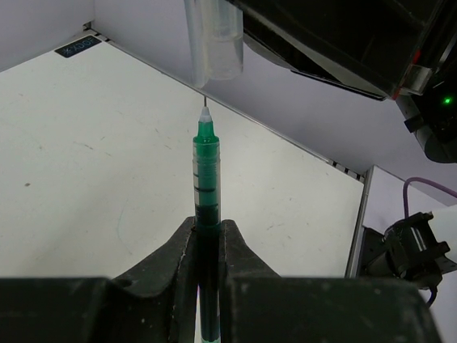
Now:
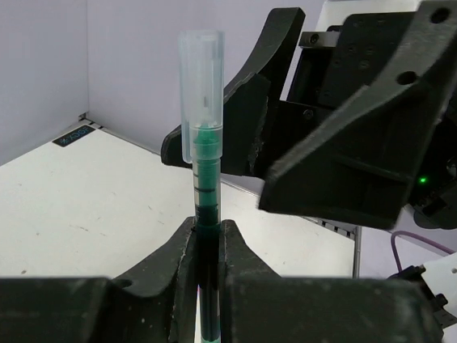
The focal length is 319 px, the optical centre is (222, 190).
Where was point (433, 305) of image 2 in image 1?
[435, 252]
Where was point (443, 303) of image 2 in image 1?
[445, 251]
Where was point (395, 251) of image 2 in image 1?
[405, 198]
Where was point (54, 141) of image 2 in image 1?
[56, 50]
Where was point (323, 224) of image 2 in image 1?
[334, 165]
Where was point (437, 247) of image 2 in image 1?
[446, 198]
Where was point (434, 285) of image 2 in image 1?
[439, 232]
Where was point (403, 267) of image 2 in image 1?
[410, 213]
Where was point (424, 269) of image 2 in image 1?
[431, 216]
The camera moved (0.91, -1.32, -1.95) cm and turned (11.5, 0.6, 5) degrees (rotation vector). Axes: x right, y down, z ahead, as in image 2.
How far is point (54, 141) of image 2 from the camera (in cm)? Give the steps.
In image 1: (56, 50)
Lens distortion: small
Corrected for the turn = (56, 50) rotated by (-11.5, -0.6, -5) degrees = (53, 134)
Shift in y = 134 - 141 = -7 px, too small to triangulate
Depth by eye: about 70.9 cm
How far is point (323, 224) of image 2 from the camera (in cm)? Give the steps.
In image 1: (334, 165)
Lens distortion: small
Corrected for the turn = (334, 165) rotated by (-11.5, -0.6, -5) degrees = (331, 220)
Shift in x = 331 - 323 = 8 px, too small to triangulate
Depth by eye: about 73.1 cm
